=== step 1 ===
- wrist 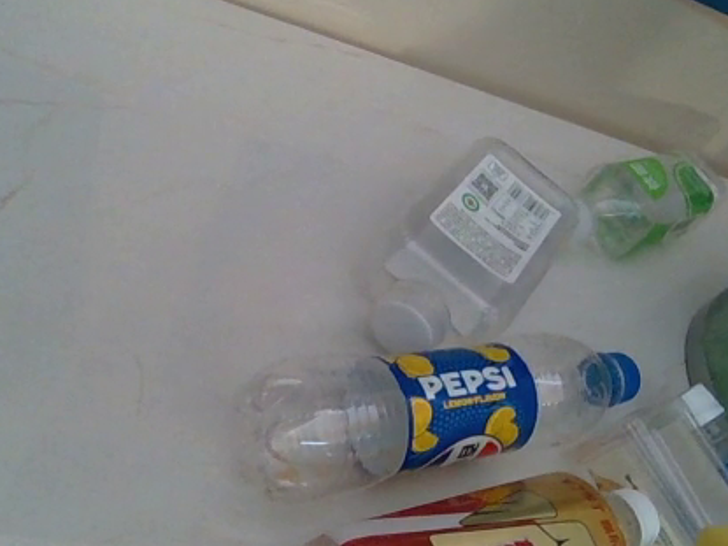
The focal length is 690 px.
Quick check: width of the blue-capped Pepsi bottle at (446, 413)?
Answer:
approximately 0.052 metres
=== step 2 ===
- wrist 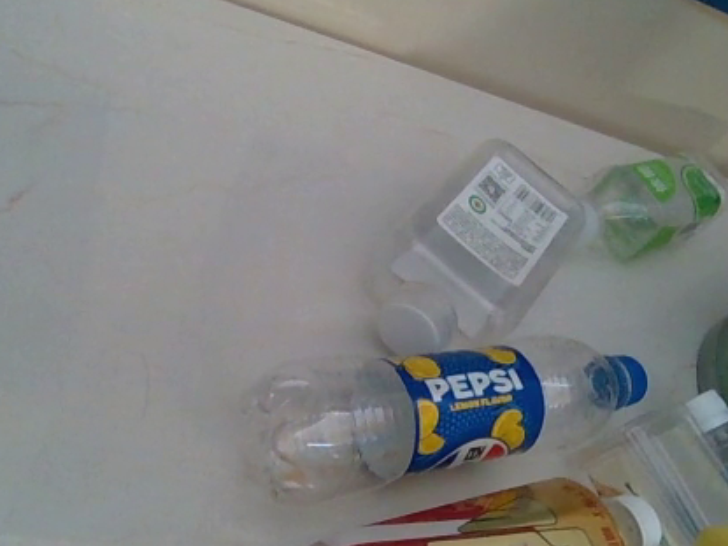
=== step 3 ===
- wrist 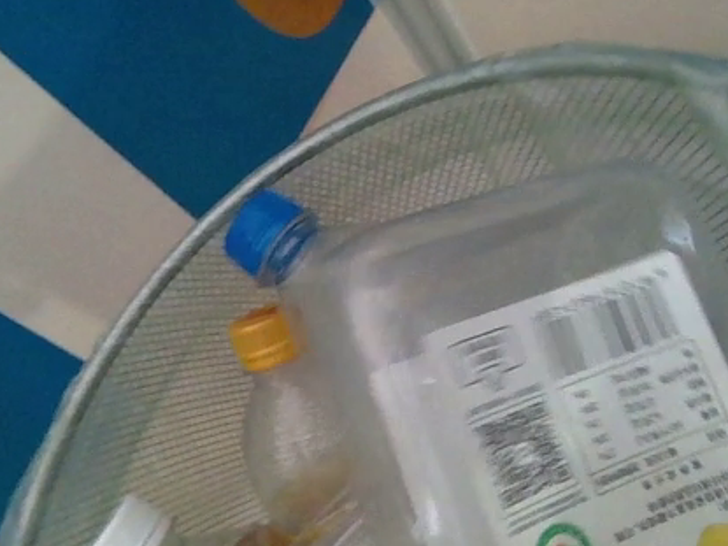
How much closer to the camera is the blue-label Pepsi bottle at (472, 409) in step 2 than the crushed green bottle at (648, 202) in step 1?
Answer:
0.164 metres
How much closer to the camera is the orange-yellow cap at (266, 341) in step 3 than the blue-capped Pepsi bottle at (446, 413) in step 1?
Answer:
0.055 metres
